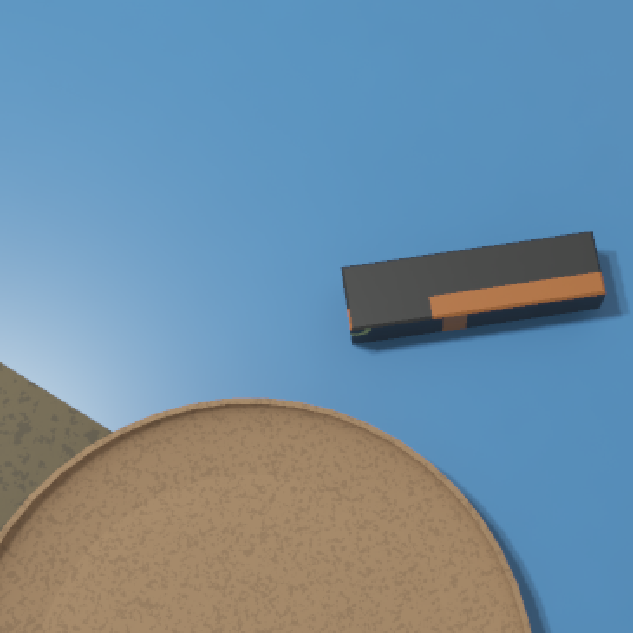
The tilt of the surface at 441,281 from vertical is 90 deg.
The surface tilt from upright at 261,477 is 86 deg.
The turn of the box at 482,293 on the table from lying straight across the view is 7 deg.
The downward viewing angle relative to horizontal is 71 deg.
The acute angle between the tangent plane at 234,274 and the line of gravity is 90 deg.
